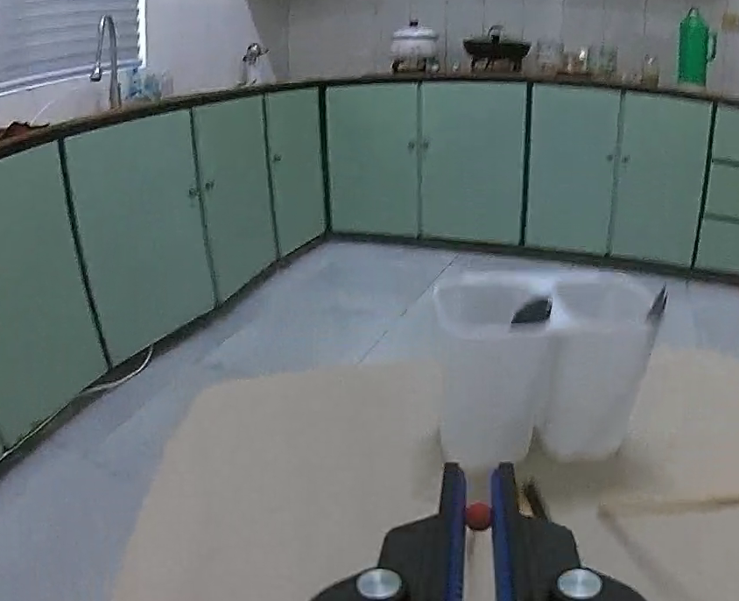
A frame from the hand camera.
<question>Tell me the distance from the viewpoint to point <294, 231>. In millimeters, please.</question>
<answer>2346 millimeters</answer>
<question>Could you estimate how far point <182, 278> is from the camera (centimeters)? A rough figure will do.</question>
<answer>173 centimeters</answer>
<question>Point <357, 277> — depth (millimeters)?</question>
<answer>2171 millimeters</answer>
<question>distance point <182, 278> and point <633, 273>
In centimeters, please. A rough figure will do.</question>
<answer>172 centimeters</answer>
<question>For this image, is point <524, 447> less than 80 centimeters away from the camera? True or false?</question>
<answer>true</answer>
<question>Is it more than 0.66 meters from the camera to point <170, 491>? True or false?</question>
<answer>false</answer>
